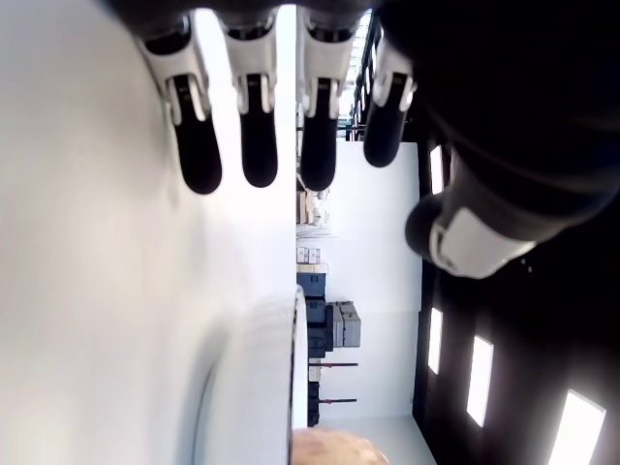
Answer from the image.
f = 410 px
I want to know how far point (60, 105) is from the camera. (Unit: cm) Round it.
approx. 6 cm
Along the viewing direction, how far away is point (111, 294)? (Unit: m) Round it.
approx. 0.08 m
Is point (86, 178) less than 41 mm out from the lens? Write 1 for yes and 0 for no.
0
